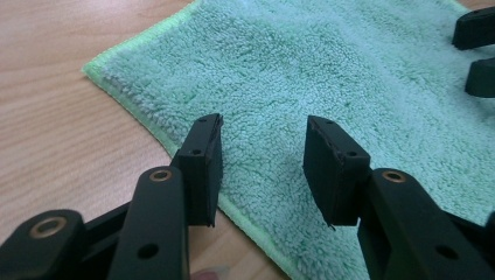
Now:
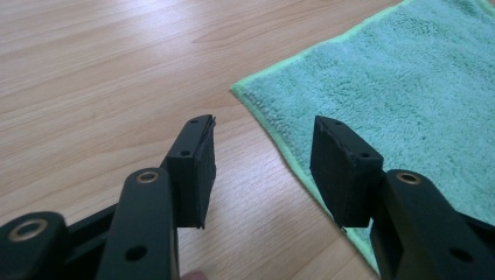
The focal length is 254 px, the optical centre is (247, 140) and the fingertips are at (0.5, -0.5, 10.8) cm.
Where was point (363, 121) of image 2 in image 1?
[275, 94]
